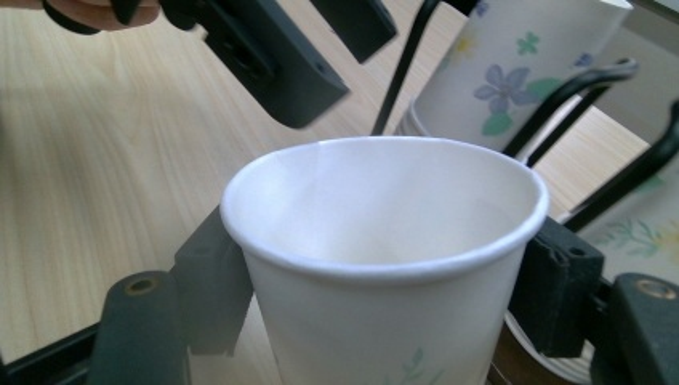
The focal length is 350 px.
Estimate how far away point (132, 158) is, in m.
0.207
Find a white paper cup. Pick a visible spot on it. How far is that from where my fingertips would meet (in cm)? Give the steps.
Where the fingertips would meet: pixel (366, 212), depth ≈ 11.2 cm
White paper cup: pixel (383, 225), depth ≈ 10.7 cm
Ahead = object depth − fingertip depth = 10.7 − 11.2 = -0.5 cm
Right of the fingertips ≈ 0.5 cm
Down from the fingertips ≈ 0.4 cm
Distance = √(ahead² + right² + down²) = √((-0.5)² + 0.5² + 0.4²) = 0.8 cm
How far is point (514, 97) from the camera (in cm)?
15.0
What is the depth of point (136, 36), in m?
0.290
